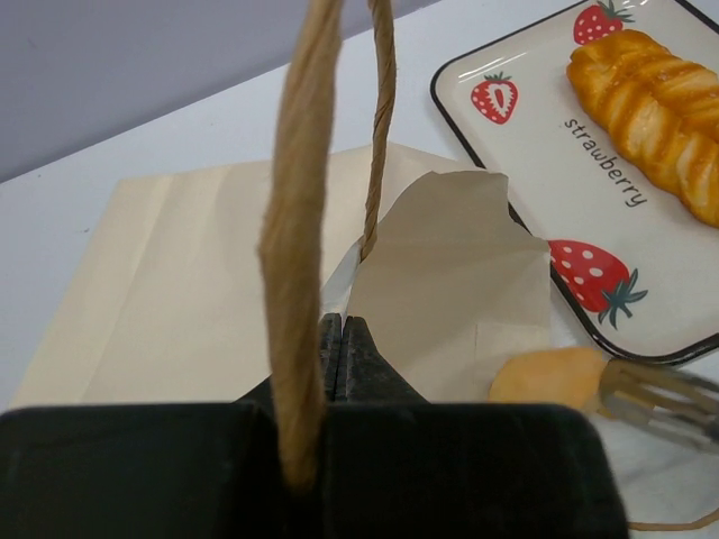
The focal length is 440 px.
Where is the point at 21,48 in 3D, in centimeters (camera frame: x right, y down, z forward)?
(-34.7, -23.1, 44.4)

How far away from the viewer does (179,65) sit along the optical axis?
1.675 ft

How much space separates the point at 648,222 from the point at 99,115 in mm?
603

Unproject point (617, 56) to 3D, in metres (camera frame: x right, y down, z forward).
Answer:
(0.228, -0.197, 0.390)

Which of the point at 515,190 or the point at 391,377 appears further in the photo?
the point at 515,190

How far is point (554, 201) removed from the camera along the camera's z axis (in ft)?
1.27

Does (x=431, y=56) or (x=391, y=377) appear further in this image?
(x=431, y=56)

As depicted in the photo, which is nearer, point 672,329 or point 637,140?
point 672,329

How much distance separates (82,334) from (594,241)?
0.48 m

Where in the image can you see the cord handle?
[297,224]

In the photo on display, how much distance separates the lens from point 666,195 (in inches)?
14.41

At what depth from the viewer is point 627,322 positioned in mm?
330

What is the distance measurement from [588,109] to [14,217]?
64.9 cm

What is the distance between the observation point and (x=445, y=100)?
45.7 cm

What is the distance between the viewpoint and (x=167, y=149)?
51.9 centimetres

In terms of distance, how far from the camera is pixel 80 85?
495mm

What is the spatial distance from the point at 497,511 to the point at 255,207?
43.9 cm

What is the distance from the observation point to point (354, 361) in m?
0.10
